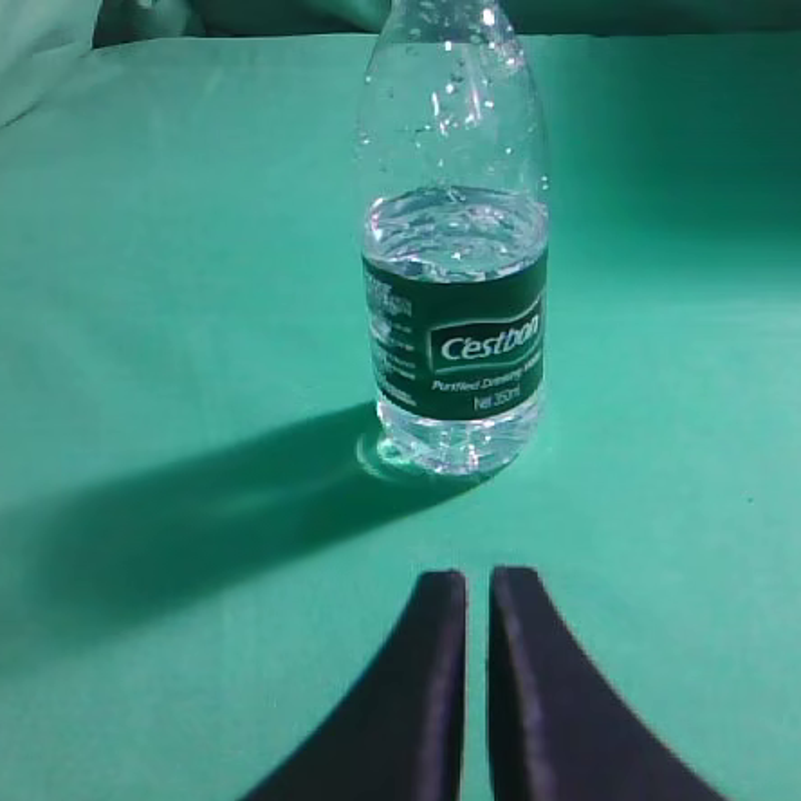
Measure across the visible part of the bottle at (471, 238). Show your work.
True size ≈ 5.7 cm
Opposite edges: (363, 238), (547, 238)
Apparent size = 547 − 363 = 184 px
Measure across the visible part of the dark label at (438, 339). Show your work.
True size ≈ 5.6 cm
Opposite edges: (374, 341), (542, 336)
Apparent size = √((542 − 374)² + (341 − 336)²) = 168 px
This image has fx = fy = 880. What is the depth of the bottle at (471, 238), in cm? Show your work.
Depth = focal length × true size / apparent size = 880 × 5.7 / 184 = 27.3 cm
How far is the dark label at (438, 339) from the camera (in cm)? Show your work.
Depth = focal length × true size / apparent size = 880 × 5.6 / 168 = 29.3 cm
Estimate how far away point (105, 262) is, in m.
0.446
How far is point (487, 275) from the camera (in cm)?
26.6
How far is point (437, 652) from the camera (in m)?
0.093
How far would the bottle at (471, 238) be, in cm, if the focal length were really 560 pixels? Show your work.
Depth = focal length × true size / apparent size = 560 × 5.7 / 184 = 17.3 cm
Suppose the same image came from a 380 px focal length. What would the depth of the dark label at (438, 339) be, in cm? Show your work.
Depth = focal length × true size / apparent size = 380 × 5.6 / 168 = 12.7 cm
